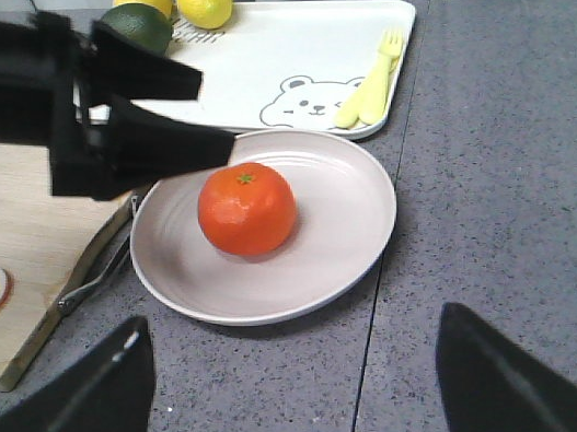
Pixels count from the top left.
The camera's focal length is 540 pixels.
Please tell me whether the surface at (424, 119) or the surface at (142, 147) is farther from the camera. the surface at (424, 119)
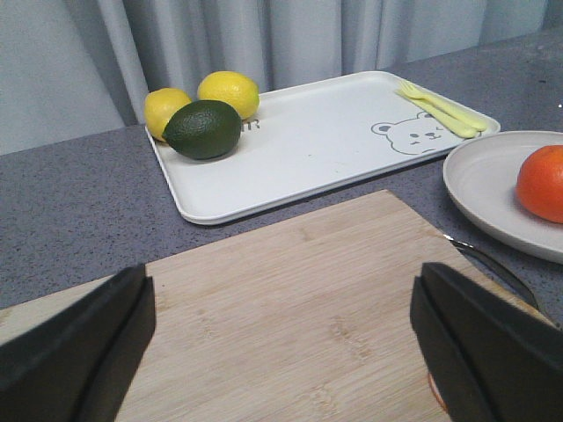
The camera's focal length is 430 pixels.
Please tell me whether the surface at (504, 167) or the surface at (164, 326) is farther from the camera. the surface at (504, 167)
